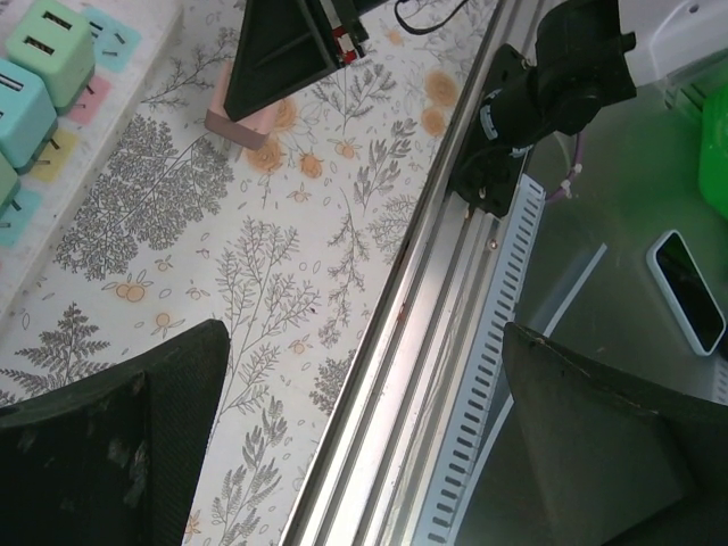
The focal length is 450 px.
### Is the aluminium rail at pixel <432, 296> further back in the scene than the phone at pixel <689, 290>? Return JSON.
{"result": false}

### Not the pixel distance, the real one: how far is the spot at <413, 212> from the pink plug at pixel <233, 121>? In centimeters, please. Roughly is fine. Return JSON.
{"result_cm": 18}

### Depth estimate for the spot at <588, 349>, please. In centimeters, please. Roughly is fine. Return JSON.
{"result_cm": 47}

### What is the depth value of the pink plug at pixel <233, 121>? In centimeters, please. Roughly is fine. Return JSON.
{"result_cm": 29}

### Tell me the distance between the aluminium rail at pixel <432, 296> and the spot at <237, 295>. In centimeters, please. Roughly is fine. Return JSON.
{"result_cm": 17}

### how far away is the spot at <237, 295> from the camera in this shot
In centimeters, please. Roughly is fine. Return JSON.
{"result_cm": 32}

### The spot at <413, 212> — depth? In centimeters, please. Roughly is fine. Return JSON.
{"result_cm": 40}

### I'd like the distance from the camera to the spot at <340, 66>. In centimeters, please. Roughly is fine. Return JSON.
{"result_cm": 26}

